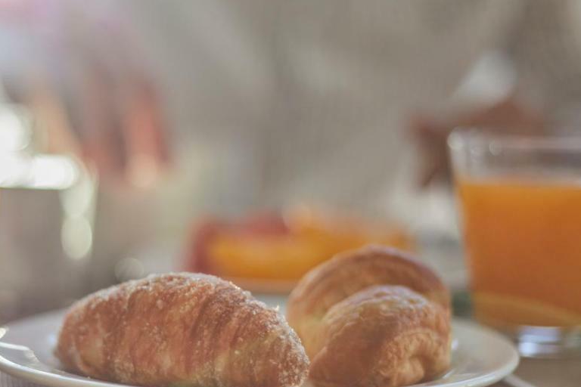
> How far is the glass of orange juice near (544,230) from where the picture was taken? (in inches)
25.3in
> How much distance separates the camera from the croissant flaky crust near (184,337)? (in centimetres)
47.6cm
